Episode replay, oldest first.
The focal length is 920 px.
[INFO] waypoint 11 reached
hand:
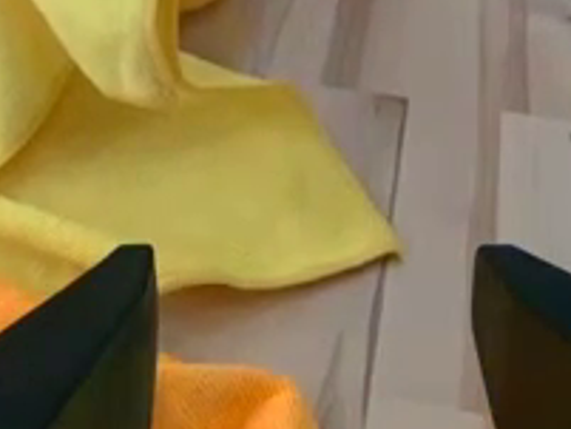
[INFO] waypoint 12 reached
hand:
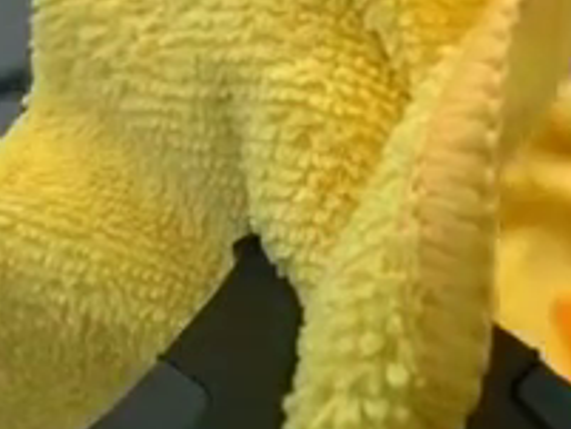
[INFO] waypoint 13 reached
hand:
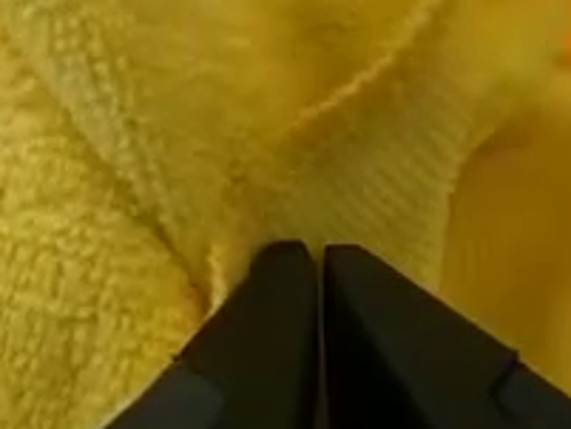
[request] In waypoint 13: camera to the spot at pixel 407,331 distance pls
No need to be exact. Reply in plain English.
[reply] Judging by eye, the spot at pixel 407,331 is 8 cm from the camera.
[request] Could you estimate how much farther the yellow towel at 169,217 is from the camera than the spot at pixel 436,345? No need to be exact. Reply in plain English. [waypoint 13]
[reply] The depth of the yellow towel at 169,217 exceeds that of the spot at pixel 436,345 by 3 cm.
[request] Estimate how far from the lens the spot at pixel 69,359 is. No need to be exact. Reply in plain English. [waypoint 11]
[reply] The estimated depth of the spot at pixel 69,359 from the camera is 8 cm.
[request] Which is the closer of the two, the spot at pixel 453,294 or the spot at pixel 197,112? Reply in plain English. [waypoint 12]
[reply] Of the spot at pixel 453,294 and the spot at pixel 197,112, the shallower in depth is the spot at pixel 453,294.
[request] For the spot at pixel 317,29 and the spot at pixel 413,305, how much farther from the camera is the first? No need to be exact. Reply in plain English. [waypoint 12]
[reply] The distance from the camera to the spot at pixel 317,29 exceeds that to the spot at pixel 413,305 by 3 cm.
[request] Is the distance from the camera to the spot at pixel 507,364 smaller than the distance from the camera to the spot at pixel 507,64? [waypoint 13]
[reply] yes
